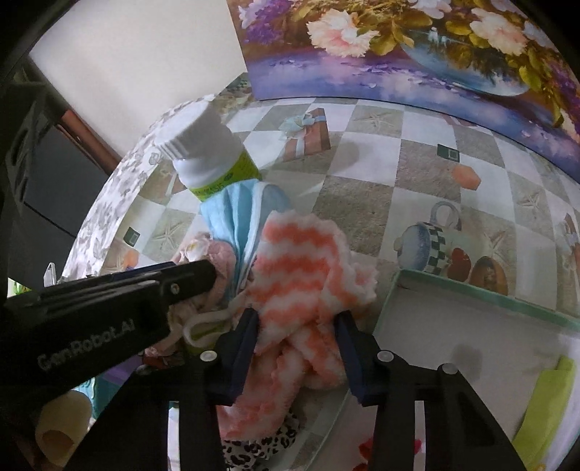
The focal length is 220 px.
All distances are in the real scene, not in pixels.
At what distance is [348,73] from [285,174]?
0.171 meters

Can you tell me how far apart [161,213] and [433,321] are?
0.979ft

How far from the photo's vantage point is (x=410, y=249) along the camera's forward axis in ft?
0.478

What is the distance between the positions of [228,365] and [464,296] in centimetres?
14.4

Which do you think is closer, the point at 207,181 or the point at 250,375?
the point at 250,375

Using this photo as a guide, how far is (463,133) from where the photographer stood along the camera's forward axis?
0.550ft

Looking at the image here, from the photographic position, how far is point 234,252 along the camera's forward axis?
0.449 ft

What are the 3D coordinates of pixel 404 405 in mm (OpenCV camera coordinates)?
(34, 46, 50)

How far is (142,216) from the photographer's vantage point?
24.0 cm

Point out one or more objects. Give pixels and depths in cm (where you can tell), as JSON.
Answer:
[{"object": "shallow green-edged box", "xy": [481, 293], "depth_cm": 9.5}, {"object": "fluffy orange-and-white cloth", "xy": [293, 279], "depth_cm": 11.7}, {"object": "leopard-print cloth", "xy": [253, 449]}]

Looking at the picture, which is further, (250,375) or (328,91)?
(328,91)

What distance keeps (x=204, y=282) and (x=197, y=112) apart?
113 millimetres

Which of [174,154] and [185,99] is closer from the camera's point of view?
[174,154]

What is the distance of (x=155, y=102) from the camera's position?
18.45 inches

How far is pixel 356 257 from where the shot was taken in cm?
15.6

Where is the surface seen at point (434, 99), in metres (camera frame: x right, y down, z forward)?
(0.170, -0.189, 0.180)

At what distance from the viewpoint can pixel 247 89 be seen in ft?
1.045

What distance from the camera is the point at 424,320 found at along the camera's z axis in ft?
0.400
